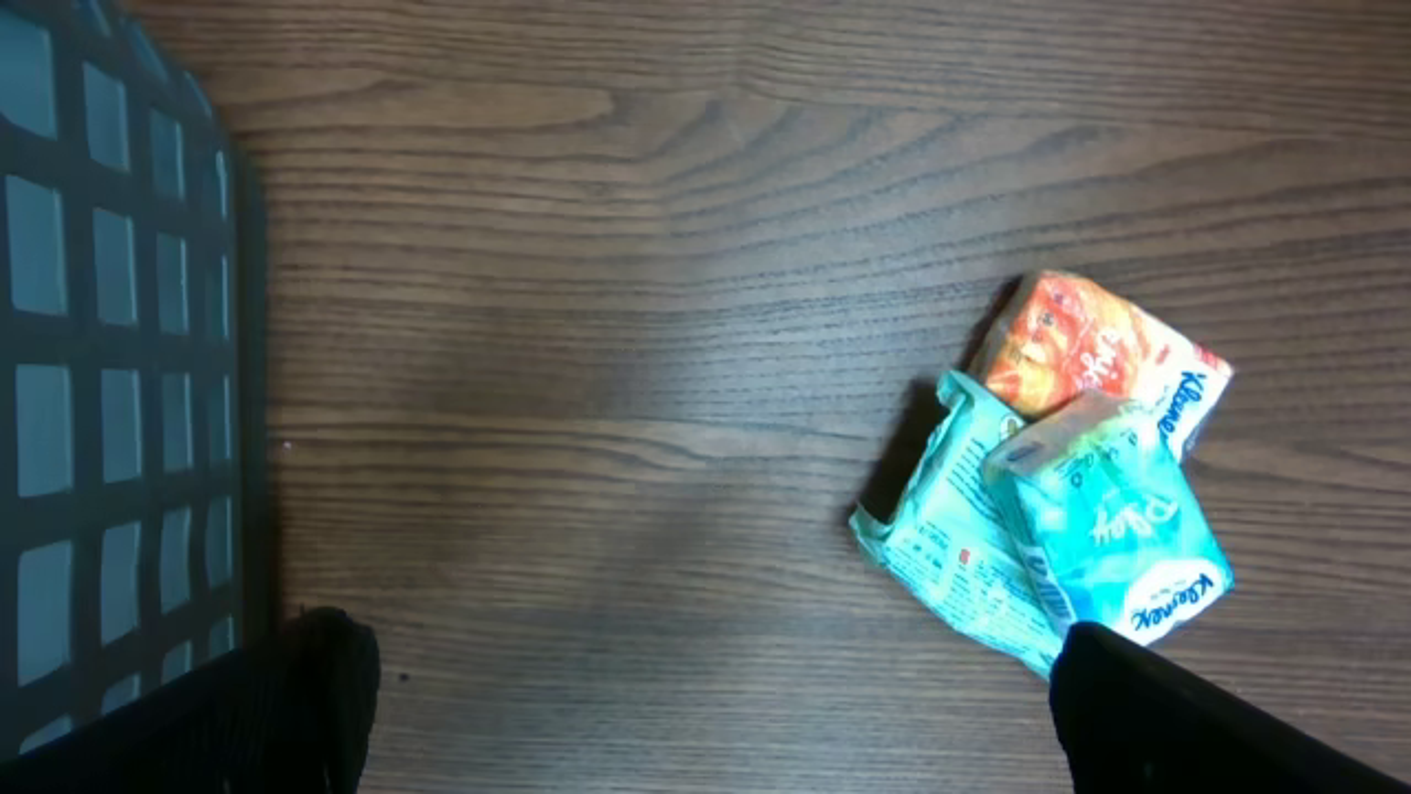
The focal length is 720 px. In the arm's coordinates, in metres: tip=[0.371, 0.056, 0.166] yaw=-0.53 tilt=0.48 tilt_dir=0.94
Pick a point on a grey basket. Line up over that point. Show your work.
Grey basket: at (128, 254)
Where the gripper would land: (683, 498)
Gap right in the image ≈ -0.133 m
Gap up in the image ≈ 0.068 m
Image right, in the arm's axes = (cos(yaw), sin(yaw)) = (cos(-0.53), sin(-0.53)) = (0.863, -0.506)
Image up, in the arm's axes = (-sin(yaw), cos(yaw)) = (0.506, 0.863)
Move = gap right × image right + gap up × image up = -0.133 × (0.863, -0.506) + 0.068 × (0.506, 0.863) = (-0.080, 0.126) m
Target = tip + move = (0.371, 0.056) + (-0.080, 0.126) = (0.291, 0.182) m
Distance to move = √((-0.080)² + 0.126²) = 0.149 m
Lined up before the move (within 0.02 m)? 0.149 ≥ 0.02, so no
